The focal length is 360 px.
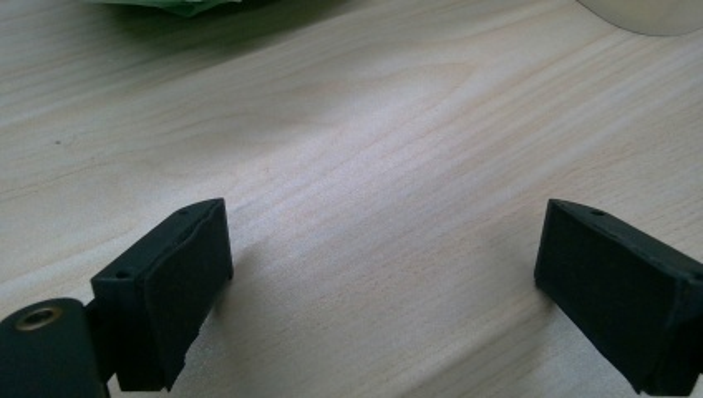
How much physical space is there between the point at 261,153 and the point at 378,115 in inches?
1.68

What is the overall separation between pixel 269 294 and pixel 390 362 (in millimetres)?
37

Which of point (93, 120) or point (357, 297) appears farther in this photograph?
point (93, 120)

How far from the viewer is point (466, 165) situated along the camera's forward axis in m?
0.117

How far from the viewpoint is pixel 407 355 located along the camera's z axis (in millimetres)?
92

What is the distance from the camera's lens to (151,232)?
73mm

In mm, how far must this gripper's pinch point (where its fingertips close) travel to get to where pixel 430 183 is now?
20

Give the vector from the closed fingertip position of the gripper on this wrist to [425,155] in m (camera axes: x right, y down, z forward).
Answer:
(0.015, -0.022, 0.006)

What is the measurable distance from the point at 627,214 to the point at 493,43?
0.261 ft

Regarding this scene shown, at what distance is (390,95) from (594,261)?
0.085 metres

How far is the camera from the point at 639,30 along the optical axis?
143mm

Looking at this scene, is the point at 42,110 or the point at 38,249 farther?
the point at 42,110

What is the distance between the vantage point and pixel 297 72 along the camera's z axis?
136 mm

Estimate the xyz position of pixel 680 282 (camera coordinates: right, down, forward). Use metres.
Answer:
(0.052, 0.013, 0.056)

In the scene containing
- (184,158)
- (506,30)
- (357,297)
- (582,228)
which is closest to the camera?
(582,228)

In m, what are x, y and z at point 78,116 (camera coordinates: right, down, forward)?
(-0.098, -0.030, 0.128)

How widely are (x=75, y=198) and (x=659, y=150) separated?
7.52 inches

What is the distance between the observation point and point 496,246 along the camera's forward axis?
0.105 meters

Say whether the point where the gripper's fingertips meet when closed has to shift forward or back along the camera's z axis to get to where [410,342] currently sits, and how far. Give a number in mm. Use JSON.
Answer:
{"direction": "back", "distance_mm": 20}

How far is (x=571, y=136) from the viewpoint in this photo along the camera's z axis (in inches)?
4.80

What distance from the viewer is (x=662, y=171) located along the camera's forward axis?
0.115m

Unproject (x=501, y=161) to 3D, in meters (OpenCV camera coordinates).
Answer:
(0.049, -0.012, 0.118)

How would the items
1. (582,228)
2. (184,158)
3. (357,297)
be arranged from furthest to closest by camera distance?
(184,158) → (357,297) → (582,228)

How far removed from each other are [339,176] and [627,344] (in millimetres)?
82

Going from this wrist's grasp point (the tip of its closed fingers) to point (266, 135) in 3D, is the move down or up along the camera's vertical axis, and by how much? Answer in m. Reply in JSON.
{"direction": "up", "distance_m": 0.029}

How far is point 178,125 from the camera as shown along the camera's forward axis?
4.96 inches

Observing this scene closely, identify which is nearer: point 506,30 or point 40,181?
point 40,181
